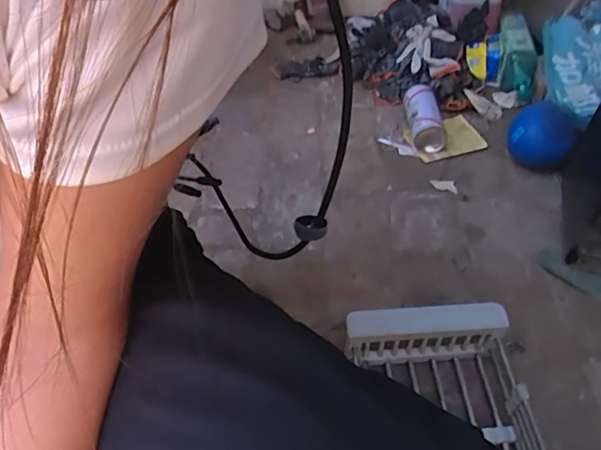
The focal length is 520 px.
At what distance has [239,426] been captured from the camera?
222 mm

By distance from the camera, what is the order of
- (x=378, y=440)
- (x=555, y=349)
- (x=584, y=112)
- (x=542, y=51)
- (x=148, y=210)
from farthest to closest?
(x=542, y=51)
(x=584, y=112)
(x=555, y=349)
(x=148, y=210)
(x=378, y=440)

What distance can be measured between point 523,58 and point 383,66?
321mm

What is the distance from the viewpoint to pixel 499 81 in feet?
4.22

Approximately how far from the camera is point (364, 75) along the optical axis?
129.5cm

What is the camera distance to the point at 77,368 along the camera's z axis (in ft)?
0.96

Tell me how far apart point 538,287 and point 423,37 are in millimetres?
686

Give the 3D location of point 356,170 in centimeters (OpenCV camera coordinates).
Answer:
(11.0, -10.7, 103.3)

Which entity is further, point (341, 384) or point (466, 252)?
point (466, 252)

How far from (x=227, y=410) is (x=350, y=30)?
1.24 m

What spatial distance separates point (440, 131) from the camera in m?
1.04

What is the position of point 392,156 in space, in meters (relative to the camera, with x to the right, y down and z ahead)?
(0.195, -0.146, 1.108)

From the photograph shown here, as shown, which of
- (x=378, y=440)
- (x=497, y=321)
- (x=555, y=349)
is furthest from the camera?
(x=555, y=349)

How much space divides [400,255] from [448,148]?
0.33m

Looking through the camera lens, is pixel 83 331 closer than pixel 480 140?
Yes

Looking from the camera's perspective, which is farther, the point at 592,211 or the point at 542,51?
the point at 542,51

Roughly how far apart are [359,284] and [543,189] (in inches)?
17.31

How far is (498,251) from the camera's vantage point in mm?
889

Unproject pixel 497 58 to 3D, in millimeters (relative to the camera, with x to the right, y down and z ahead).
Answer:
(488, -412, 1295)

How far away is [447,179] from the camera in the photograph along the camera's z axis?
3.444ft

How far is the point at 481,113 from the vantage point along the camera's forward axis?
1215 mm

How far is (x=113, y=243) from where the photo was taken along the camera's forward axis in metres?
0.29

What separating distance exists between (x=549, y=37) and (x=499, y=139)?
1.177 ft
